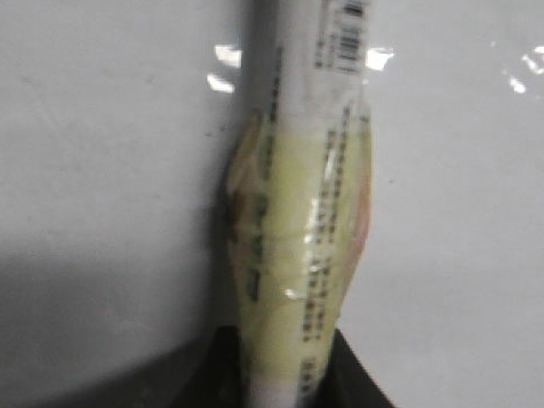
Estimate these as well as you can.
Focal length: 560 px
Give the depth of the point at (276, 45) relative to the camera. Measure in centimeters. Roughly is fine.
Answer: 8 cm
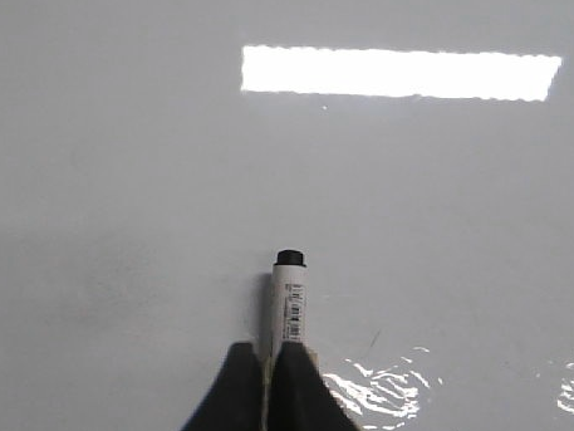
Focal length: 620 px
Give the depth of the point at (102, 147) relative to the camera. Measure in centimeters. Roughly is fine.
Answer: 31 cm
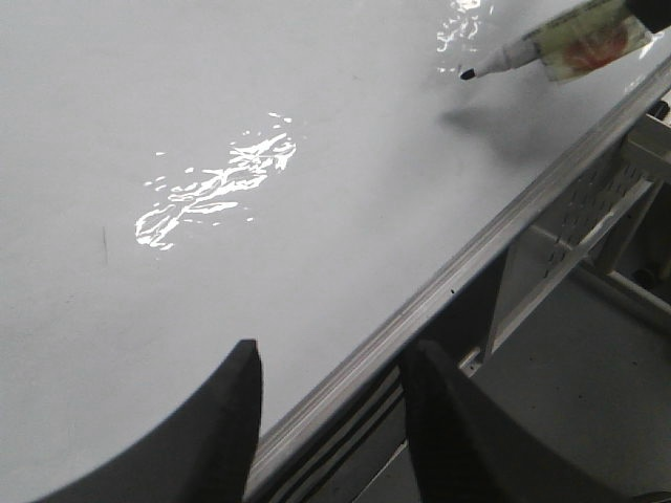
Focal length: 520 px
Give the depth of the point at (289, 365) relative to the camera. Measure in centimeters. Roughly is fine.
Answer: 27 cm
